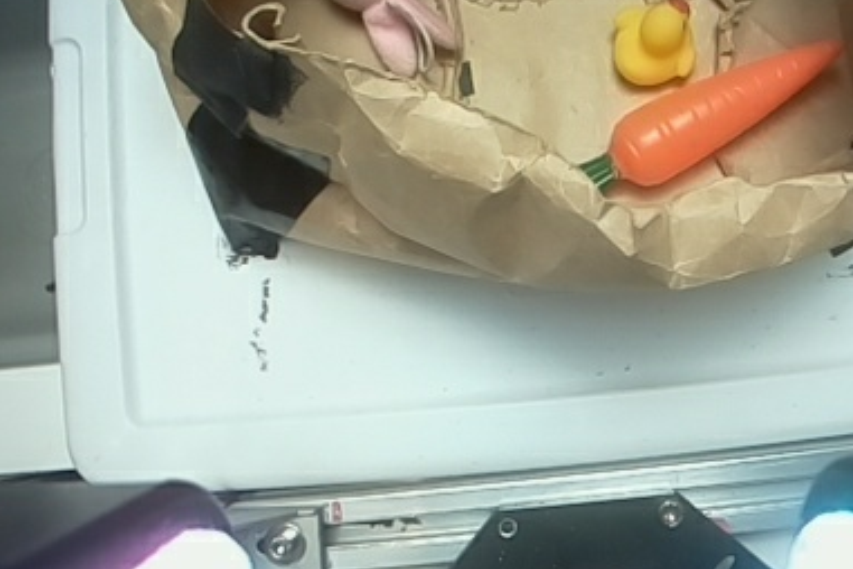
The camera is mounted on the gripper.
the carrot aperture needed	1.0 inches.
the carrot estimated length	3.9 inches.
direct distance the carrot seen at (728, 110)–the duck seen at (650, 48)	1.5 inches.
